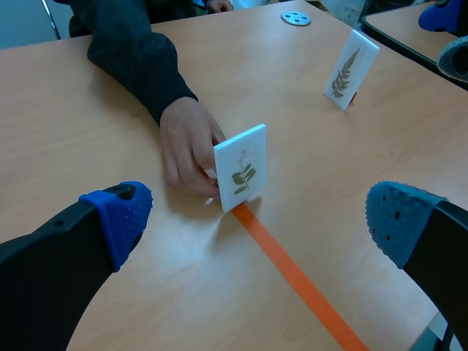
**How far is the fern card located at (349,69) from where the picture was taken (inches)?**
About 17.1 in

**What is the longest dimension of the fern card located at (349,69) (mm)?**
About 107 mm

